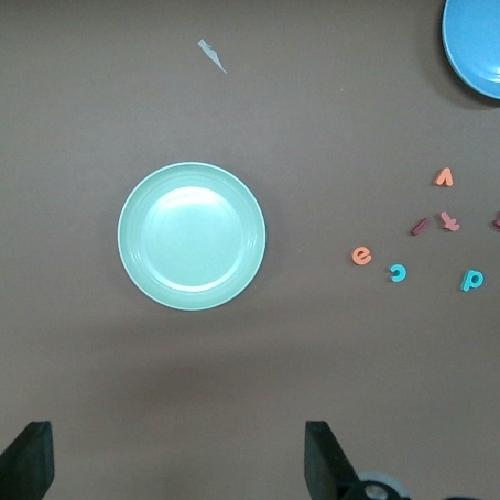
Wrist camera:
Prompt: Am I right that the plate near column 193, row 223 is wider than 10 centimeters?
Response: Yes

